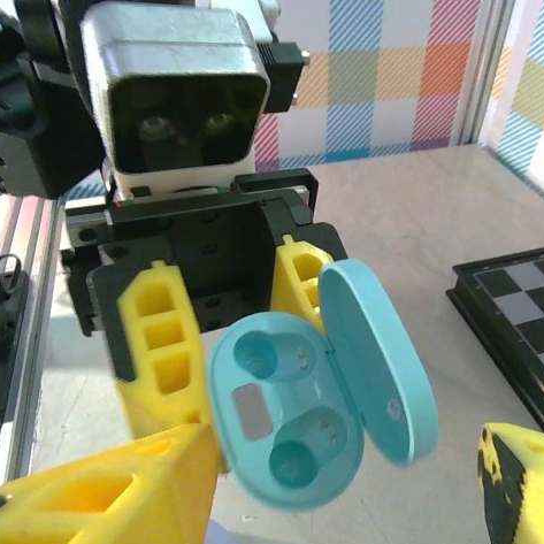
gripper has to go left to reach the case at (290, 403)?

Yep.

Moving forward 20 millimetres along where it's aimed, does the hand stay short of the case at (290, 403)?

Yep.

